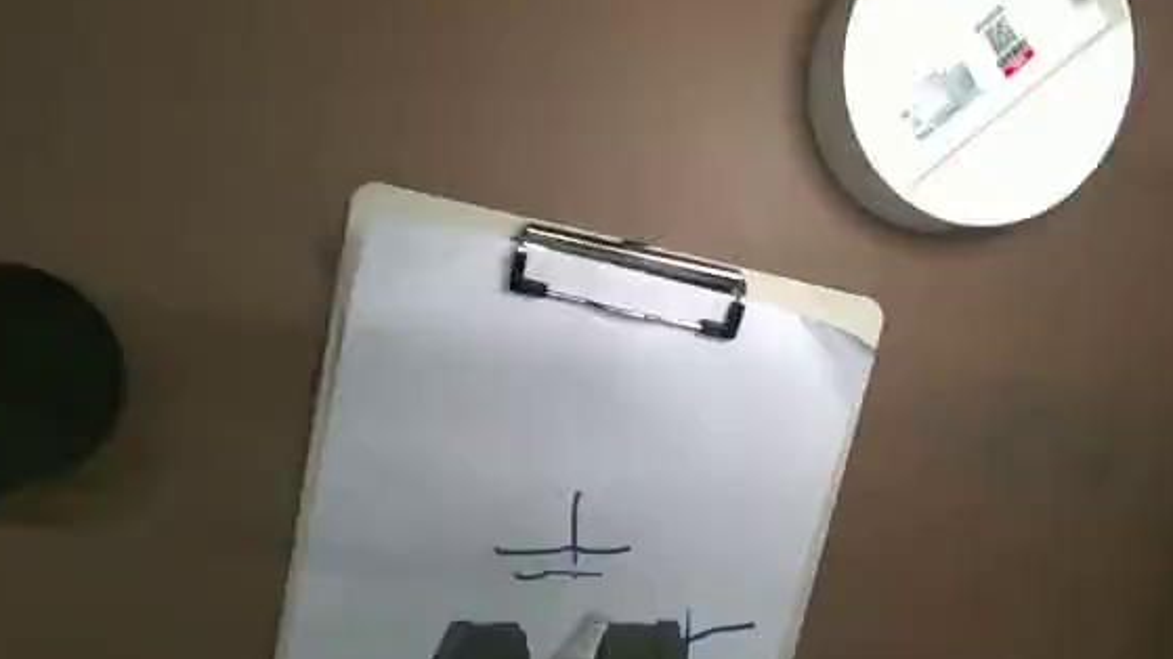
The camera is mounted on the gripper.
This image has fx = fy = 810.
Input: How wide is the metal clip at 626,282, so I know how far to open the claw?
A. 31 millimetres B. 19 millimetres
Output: A.
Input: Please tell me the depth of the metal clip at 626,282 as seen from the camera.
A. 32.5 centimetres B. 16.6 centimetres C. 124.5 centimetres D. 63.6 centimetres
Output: A.
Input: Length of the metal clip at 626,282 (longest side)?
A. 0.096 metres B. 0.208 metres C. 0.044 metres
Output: A.
